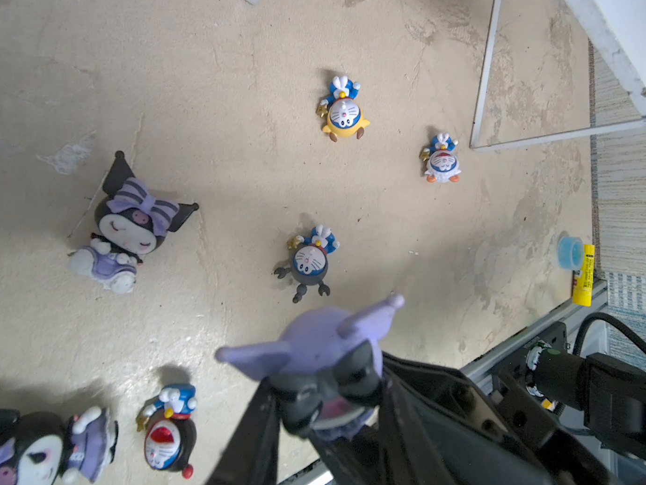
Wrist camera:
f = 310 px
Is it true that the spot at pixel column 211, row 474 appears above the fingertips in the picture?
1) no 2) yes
1
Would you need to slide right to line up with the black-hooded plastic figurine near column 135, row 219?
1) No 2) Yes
1
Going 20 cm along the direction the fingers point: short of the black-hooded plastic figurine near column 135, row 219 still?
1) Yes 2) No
2
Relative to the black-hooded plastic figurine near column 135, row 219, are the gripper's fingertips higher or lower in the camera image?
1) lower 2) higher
1
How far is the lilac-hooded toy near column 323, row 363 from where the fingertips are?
1.4 cm
